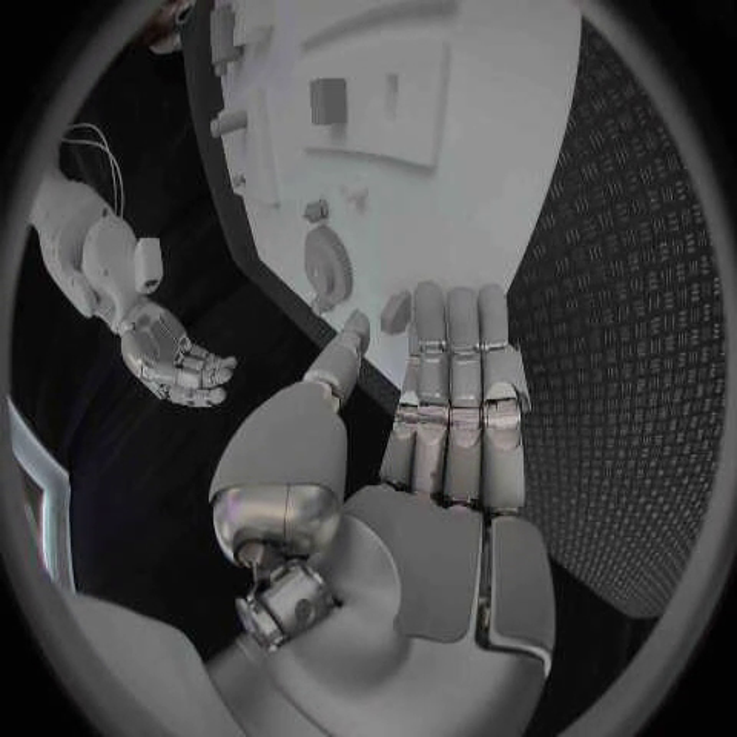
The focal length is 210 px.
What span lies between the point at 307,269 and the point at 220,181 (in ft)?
1.26

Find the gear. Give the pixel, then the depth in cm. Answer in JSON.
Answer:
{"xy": [327, 261], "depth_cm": 17.8}

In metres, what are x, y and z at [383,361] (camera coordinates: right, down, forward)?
(0.011, -0.006, 0.227)

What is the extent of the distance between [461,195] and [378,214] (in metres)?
0.06

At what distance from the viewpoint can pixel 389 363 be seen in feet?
0.72

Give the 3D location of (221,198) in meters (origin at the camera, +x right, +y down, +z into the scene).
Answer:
(-0.360, -0.323, 0.358)

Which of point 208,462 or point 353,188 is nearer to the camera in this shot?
point 353,188

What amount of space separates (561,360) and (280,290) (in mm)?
402

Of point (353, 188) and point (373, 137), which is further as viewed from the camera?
point (353, 188)

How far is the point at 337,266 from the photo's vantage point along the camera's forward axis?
0.579 feet

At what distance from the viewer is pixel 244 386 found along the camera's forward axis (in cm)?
69.7

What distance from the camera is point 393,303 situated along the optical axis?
0.14 metres

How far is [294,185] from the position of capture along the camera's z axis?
0.17 m

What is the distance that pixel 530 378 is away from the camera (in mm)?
113

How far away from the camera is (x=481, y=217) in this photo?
85 millimetres

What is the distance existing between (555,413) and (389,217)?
5.96 inches

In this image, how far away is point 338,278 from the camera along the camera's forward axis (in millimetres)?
186

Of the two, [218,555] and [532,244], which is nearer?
[532,244]
